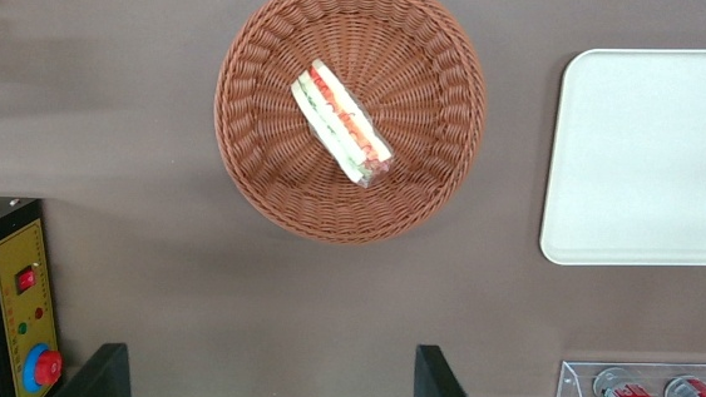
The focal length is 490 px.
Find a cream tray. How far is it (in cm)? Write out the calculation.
Position in the image: (636, 154)
Edge pixels: (624, 49), (624, 264)
Size in the image = 264 - 49 = 215 px
Physical size ≈ 27.0 cm
Distance from the camera = focal length × physical size / size in the image = 490 × 27.0 / 215 = 61.5 cm
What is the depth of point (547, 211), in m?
0.61
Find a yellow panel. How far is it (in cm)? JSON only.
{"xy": [13, 291], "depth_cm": 55.3}
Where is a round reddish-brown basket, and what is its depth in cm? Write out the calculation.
Position in the image: (271, 178)
Edge pixels: (219, 78), (481, 136)
Size in the image = √((481 - 219)² + (136 - 78)²) = 268 px
Physical size ≈ 29.1 cm
Distance from the camera = focal length × physical size / size in the image = 490 × 29.1 / 268 = 53.2 cm
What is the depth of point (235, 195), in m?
0.61
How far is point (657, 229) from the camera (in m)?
0.61
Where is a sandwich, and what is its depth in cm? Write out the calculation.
Position in the image: (340, 124)
Edge pixels: (319, 139), (360, 108)
Size in the image = √((360 - 319)² + (139 - 108)²) = 51 px
Physical size ≈ 5.3 cm
Distance from the camera = focal length × physical size / size in the image = 490 × 5.3 / 51 = 50.9 cm
